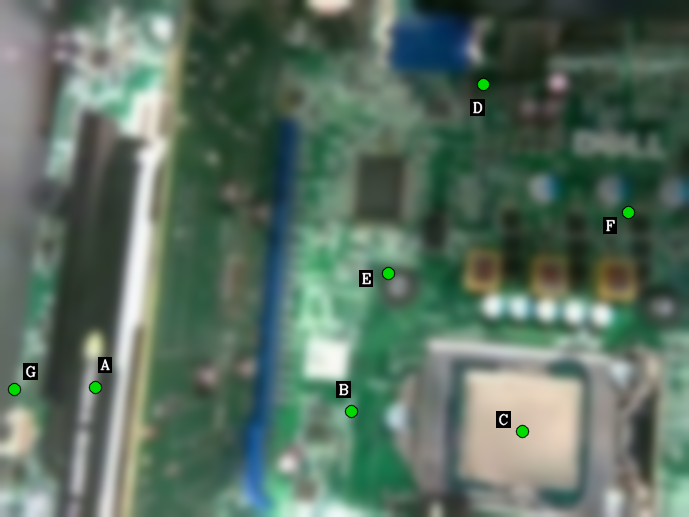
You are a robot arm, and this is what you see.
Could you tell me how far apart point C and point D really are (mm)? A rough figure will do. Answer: 102
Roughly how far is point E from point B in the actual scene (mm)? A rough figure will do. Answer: 42
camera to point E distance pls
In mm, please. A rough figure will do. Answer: 166
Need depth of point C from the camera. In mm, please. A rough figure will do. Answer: 152
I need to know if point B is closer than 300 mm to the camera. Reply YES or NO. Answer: YES
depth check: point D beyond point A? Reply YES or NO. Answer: YES
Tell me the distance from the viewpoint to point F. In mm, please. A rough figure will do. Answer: 159
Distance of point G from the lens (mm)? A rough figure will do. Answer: 176
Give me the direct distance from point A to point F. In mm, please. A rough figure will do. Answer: 144
